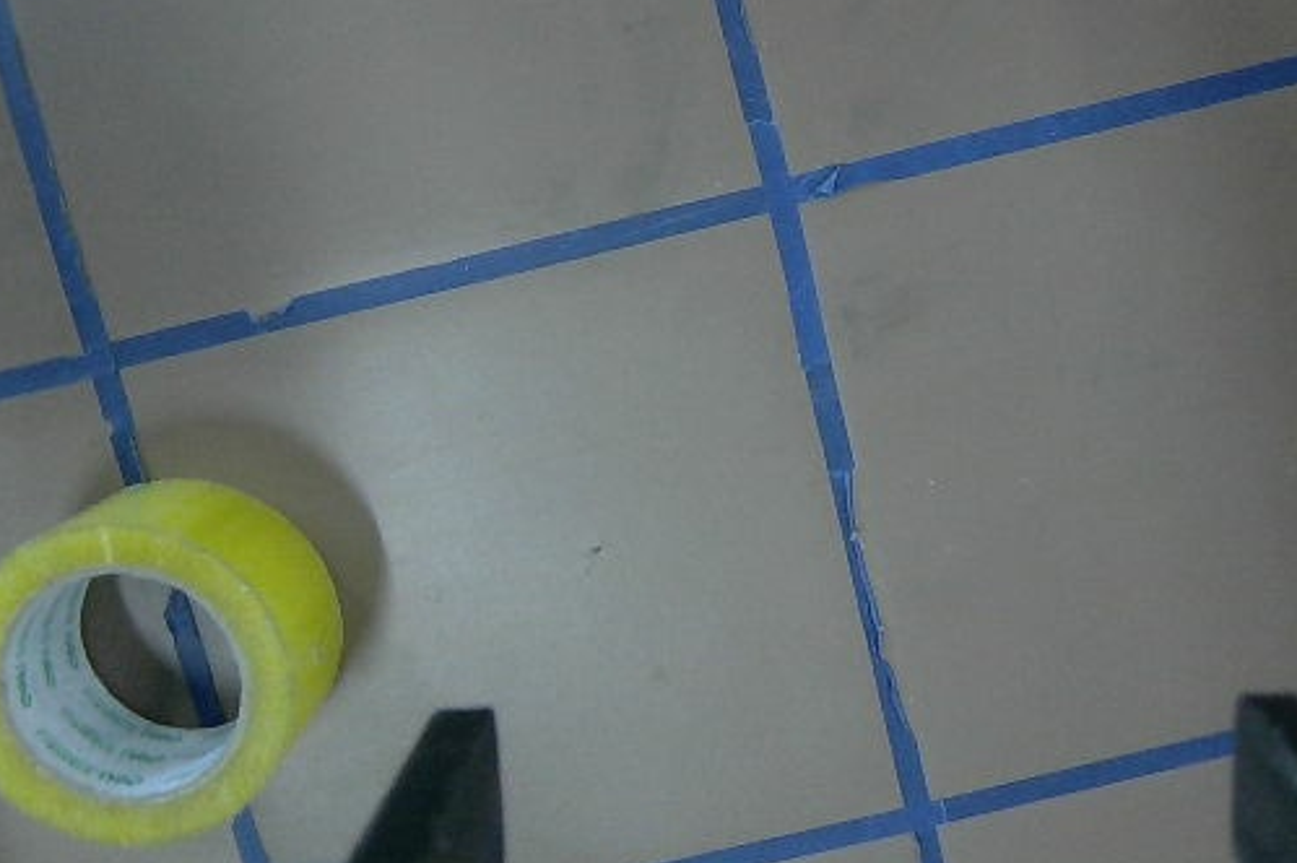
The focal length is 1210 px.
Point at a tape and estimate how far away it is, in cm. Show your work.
Location: (107, 773)
Opposite edges: (72, 521), (232, 816)
Size in the image = sqrt((232 - 72)^2 + (816 - 521)^2) = 336 px
True size: about 11.1 cm
Distance = focal length * true size / size in the image = 1210 * 11.1 / 336 = 40.0 cm
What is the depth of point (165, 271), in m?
0.42
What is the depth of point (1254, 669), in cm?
45.3
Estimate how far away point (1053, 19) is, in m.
0.42
